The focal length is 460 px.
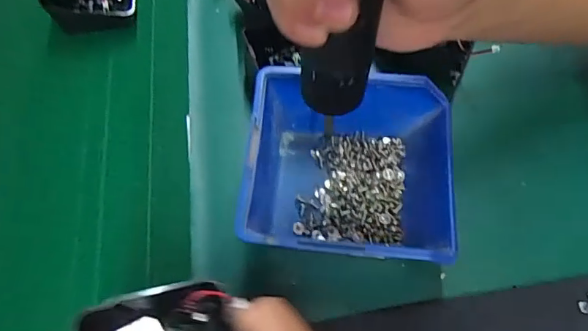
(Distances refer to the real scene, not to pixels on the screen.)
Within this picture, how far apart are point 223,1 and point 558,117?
0.275 metres

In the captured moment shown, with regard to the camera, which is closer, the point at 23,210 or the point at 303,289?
the point at 303,289

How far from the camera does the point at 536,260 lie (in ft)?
0.968

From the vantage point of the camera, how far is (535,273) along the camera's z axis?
0.953 feet

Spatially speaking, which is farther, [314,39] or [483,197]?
[483,197]

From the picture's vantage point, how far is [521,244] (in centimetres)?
30.1

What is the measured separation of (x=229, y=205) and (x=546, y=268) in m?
0.211

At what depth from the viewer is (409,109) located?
0.301 metres

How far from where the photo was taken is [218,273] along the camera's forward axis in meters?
0.290

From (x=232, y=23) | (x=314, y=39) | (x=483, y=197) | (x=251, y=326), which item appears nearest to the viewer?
(x=314, y=39)

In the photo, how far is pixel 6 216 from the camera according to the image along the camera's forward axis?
3.948 feet

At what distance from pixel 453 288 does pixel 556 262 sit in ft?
0.229

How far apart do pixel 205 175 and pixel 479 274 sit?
0.637ft

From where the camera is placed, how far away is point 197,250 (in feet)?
0.975

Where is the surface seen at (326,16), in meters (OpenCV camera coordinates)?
(0.012, -0.057, 0.174)

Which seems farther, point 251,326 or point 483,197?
point 483,197

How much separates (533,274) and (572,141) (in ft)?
0.342

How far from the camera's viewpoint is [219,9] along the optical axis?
37.7cm

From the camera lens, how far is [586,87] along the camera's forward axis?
1.095ft

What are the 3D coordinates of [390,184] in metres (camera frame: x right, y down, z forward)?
(0.065, 0.012, 0.305)

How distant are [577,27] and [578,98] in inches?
3.62

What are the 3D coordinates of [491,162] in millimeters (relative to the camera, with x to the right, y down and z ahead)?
(140, -2, 324)

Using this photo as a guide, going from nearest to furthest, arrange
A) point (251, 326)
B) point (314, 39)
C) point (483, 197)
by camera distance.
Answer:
point (314, 39), point (251, 326), point (483, 197)
